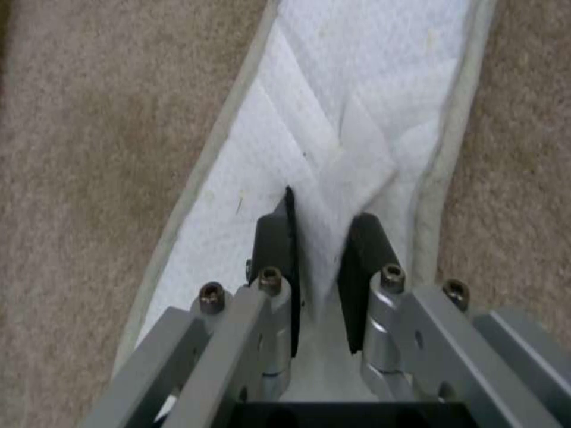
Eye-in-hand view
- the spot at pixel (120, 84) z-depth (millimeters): 155
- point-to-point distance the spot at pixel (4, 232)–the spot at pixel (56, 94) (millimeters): 60
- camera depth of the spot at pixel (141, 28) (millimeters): 157
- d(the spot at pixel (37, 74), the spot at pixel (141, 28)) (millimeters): 59
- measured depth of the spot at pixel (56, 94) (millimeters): 155
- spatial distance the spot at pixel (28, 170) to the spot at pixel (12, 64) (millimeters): 45
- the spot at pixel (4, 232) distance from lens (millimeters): 147
